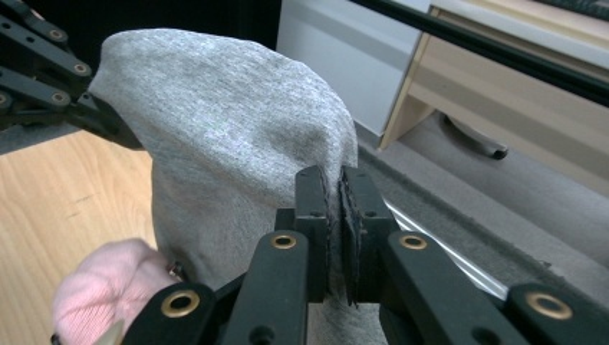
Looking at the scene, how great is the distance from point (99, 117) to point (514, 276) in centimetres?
136.0

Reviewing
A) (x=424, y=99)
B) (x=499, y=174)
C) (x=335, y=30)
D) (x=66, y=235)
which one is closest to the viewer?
(x=66, y=235)

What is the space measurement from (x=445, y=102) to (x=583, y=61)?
1.425 ft

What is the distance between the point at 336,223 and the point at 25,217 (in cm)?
46.3

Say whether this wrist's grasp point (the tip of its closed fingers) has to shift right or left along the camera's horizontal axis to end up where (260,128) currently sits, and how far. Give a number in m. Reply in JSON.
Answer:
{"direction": "left", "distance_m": 0.026}

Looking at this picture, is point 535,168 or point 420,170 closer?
point 420,170

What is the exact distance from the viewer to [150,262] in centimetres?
18.5

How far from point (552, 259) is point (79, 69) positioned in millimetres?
1546

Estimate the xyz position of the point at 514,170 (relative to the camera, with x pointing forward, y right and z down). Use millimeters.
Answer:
(1567, 1067, -9)

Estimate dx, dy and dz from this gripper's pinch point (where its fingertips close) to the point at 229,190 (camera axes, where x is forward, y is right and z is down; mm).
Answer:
(34, -44, 2)

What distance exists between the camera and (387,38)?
1.269 metres

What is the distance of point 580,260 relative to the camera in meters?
1.212

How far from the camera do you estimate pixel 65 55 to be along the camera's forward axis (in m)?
0.171

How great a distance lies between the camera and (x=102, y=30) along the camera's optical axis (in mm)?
1170

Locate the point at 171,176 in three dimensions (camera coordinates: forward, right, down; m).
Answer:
(0.163, -0.069, 0.002)

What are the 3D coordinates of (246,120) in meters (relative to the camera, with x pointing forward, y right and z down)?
(0.126, -0.023, -0.021)

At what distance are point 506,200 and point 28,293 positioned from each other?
1.613m

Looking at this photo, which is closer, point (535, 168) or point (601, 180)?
point (601, 180)

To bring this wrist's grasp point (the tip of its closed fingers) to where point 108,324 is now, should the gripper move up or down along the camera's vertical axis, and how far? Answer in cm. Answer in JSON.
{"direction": "down", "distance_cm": 6.3}

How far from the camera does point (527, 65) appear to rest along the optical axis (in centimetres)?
72.8

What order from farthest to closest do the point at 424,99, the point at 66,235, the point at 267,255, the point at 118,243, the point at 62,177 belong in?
the point at 424,99 > the point at 62,177 > the point at 66,235 > the point at 118,243 > the point at 267,255

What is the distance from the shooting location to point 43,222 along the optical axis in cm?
38.5

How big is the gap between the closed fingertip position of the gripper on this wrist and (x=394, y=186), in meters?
1.332

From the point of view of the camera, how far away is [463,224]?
126.8 centimetres

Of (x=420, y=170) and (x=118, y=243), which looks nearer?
(x=118, y=243)

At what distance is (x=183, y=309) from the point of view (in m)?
0.055

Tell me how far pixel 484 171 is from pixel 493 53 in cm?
92.2
